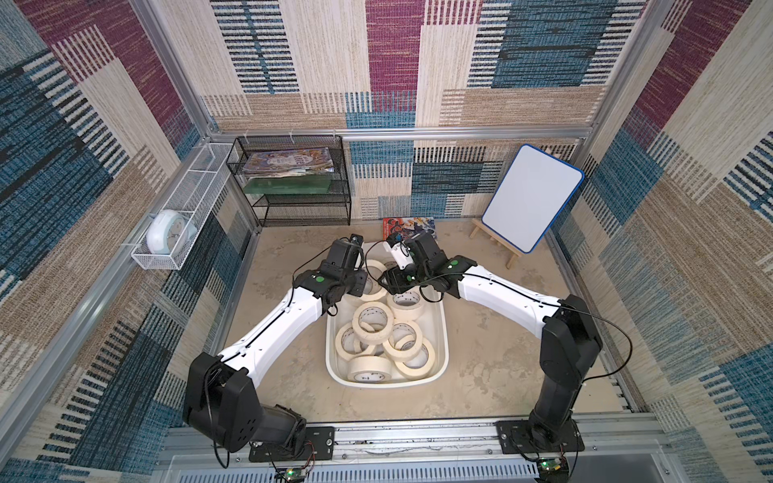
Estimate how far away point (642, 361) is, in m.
0.818
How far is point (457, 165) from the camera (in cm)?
109.5
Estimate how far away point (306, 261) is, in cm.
76.2
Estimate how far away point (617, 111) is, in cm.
89.0
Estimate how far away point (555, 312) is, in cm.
49.4
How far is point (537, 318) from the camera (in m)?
0.492
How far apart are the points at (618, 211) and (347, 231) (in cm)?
89.8
